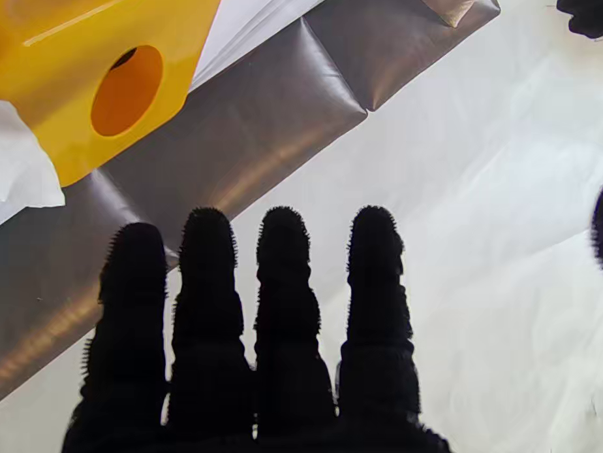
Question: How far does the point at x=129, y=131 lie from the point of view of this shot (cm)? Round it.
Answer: 23

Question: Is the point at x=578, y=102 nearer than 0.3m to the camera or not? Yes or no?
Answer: no

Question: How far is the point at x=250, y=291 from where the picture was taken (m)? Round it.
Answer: 0.52

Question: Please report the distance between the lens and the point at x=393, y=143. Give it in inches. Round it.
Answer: 25

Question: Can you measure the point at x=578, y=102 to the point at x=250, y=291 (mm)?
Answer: 793

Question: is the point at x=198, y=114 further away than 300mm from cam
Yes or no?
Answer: yes

